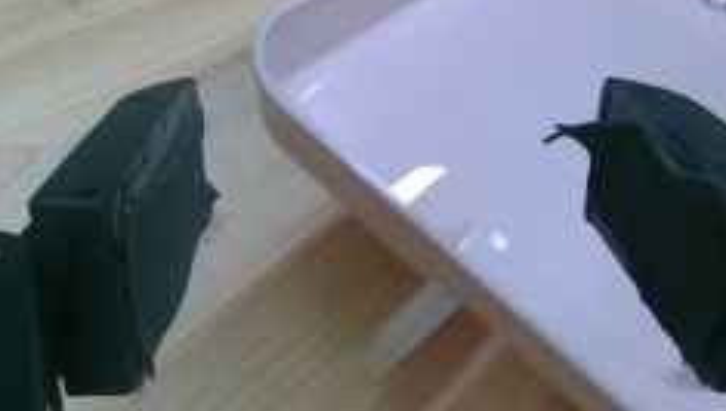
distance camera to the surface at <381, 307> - 0.254m
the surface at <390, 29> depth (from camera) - 0.213m
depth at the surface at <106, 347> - 0.078m
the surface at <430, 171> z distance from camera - 0.188m
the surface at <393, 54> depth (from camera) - 0.208m
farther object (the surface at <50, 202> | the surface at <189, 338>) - the surface at <189, 338>
